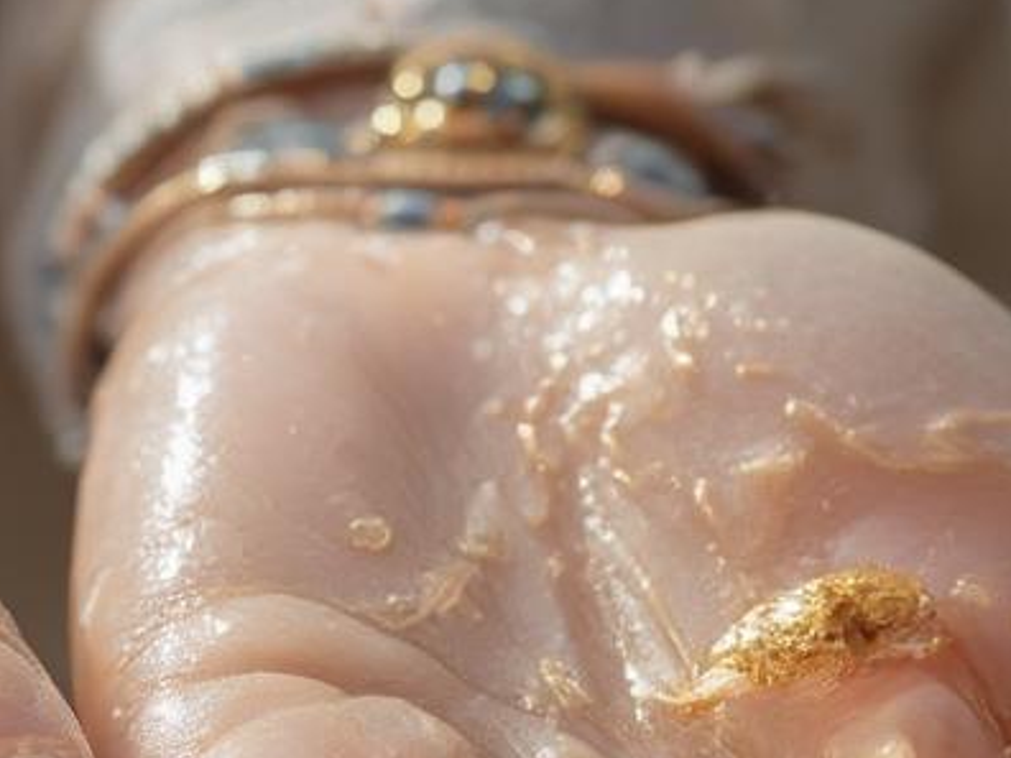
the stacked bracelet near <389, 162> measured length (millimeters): 61
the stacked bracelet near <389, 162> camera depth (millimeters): 427
